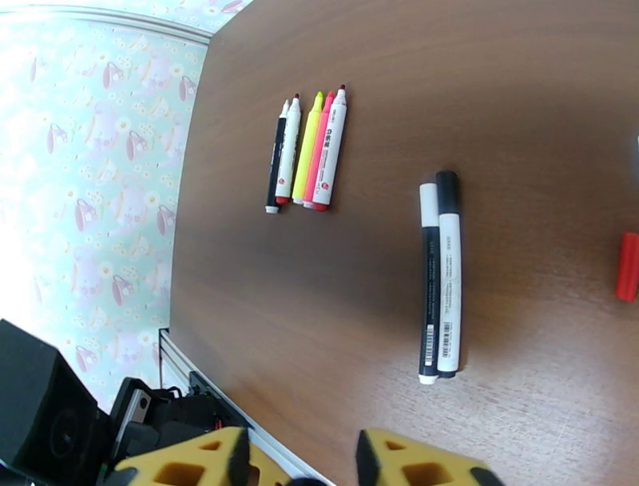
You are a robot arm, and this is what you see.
Prompt: From the tabletop seen at (x=519, y=96), how far is pixel (x=250, y=322)? Answer in meters.
Response: 0.39

Prompt: What's the camera depth reading for the tabletop seen at (x=519, y=96)? Answer in meters.
Response: 0.18

Prompt: need distance pixel (x=331, y=455) to pixel (x=264, y=231)
Answer in meters.
Response: 0.27

Prompt: how far pixel (x=471, y=305) from pixel (x=359, y=237)
Answer in meters.
Response: 0.12

